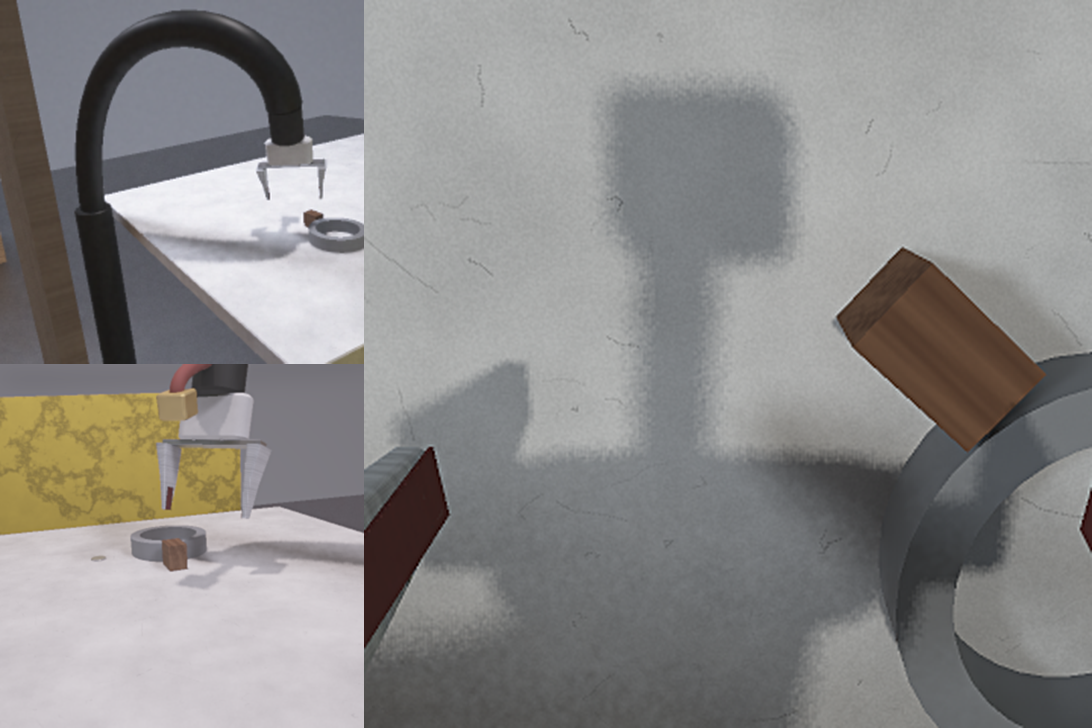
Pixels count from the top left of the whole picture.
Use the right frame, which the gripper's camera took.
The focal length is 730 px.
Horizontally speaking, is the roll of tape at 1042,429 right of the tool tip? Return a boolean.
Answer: True
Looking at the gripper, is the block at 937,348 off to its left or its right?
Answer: right
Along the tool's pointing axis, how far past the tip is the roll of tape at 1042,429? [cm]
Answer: 3.9
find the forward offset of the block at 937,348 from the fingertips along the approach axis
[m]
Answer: 0.037
